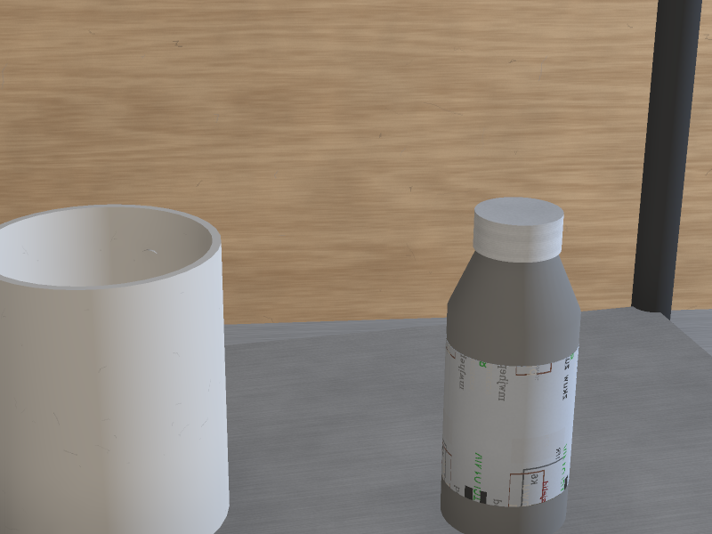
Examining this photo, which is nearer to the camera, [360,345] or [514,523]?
[514,523]

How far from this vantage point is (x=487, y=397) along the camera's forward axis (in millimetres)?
453

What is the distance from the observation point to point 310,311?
1020 mm

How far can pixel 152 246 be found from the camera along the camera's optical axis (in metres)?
0.494

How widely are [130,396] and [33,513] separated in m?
0.058

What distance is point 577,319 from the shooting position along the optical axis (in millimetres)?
454

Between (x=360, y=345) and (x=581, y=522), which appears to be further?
(x=360, y=345)

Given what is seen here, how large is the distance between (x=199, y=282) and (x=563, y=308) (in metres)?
0.122

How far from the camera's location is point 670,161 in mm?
638

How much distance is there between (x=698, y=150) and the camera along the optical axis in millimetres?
1004

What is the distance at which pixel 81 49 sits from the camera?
93.2cm

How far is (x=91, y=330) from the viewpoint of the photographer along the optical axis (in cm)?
42.1

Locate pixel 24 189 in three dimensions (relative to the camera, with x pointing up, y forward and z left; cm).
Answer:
(5.6, 96.4, 23.9)

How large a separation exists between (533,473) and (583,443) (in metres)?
0.083

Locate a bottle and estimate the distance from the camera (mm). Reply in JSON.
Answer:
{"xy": [510, 375], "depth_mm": 448}

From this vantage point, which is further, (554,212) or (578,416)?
(578,416)

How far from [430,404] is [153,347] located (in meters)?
0.174

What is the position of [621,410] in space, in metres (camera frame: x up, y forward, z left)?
(-0.061, 0.567, -0.113)
